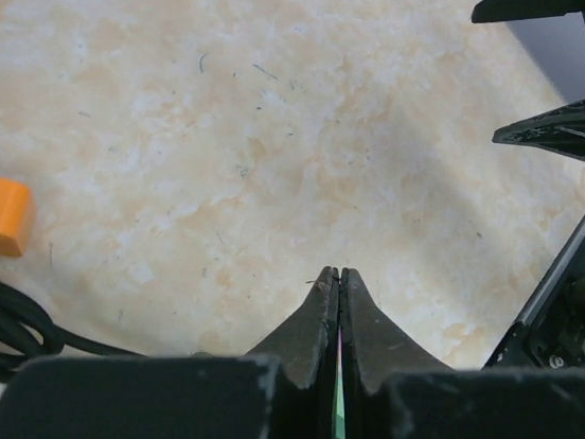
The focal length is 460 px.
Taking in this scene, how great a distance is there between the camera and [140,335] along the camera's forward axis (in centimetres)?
30.7

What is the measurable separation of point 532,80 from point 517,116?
0.257ft

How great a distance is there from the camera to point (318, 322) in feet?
0.323

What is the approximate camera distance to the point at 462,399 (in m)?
0.031

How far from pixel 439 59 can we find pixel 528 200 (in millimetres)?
191

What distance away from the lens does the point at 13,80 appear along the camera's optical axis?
1.078 ft

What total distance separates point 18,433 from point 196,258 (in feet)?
1.009

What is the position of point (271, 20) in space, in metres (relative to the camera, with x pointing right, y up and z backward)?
(-0.018, 0.186, -0.432)

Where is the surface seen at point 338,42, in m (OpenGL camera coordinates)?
(0.047, 0.177, -0.456)

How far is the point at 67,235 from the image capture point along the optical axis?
31.0 cm

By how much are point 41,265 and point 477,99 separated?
46.1 centimetres

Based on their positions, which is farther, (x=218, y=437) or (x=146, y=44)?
(x=146, y=44)

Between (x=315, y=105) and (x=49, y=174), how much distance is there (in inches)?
8.68

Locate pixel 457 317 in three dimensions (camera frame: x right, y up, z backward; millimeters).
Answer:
(152, -90, -407)

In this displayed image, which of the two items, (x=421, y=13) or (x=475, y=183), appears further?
(x=421, y=13)

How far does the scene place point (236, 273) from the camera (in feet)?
1.129

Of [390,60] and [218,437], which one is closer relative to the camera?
[218,437]

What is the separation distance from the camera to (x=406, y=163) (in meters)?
0.441

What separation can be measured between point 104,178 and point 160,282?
82 mm

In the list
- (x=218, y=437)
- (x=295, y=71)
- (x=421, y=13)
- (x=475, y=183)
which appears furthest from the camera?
(x=421, y=13)

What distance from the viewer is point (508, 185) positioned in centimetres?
49.0

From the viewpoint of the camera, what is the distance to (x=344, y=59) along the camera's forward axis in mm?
452

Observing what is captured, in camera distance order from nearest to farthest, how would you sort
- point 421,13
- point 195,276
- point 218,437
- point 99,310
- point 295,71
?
point 218,437, point 99,310, point 195,276, point 295,71, point 421,13
